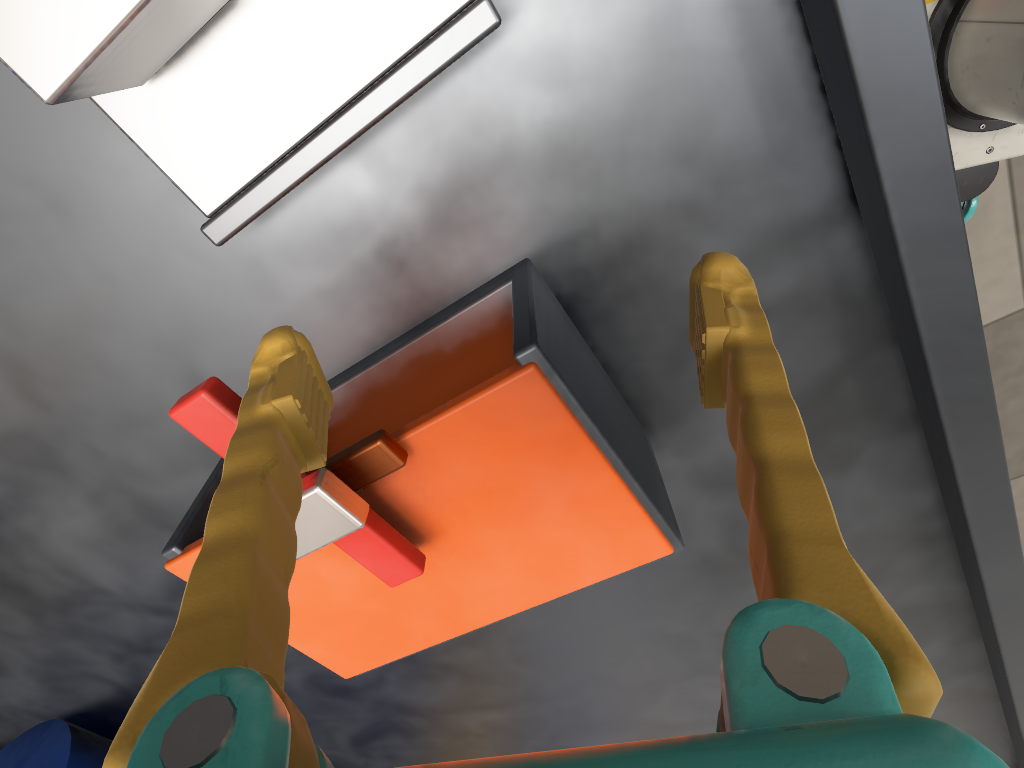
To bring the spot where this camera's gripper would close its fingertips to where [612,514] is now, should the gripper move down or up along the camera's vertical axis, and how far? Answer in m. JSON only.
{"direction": "down", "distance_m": 0.070}

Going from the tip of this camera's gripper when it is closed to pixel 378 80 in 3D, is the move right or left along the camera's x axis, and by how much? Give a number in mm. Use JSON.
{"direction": "left", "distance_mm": 43}

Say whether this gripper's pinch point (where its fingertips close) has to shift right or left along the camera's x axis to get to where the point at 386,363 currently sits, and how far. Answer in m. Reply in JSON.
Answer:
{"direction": "left", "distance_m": 0.057}

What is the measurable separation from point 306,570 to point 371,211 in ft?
0.536

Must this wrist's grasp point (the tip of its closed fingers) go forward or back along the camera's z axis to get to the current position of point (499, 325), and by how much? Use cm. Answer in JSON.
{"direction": "forward", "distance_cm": 7.6}

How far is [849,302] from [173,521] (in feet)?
1.348

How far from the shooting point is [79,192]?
231 mm

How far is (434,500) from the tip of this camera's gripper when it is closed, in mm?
83

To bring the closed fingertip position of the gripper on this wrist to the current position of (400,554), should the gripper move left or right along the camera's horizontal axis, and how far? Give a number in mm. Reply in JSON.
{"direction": "left", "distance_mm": 40}

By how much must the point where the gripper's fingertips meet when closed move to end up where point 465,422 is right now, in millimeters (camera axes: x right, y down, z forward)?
(-13, 30, 22)

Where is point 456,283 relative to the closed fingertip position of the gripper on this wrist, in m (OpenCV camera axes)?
(-0.023, -0.032, 0.081)

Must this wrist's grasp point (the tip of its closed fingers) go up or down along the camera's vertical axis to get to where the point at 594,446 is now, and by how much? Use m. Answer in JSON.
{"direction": "down", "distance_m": 0.040}

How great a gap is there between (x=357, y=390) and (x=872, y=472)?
305 millimetres

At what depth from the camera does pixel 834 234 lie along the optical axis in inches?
9.62

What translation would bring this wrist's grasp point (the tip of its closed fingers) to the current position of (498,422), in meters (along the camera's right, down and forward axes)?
(-0.001, 0.030, 0.022)

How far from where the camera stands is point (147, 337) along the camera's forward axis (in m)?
0.272

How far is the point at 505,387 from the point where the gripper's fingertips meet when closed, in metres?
0.022

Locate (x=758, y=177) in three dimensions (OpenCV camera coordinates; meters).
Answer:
(0.104, -0.087, 0.230)

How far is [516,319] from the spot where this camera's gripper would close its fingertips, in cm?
3.1

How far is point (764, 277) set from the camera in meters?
0.256
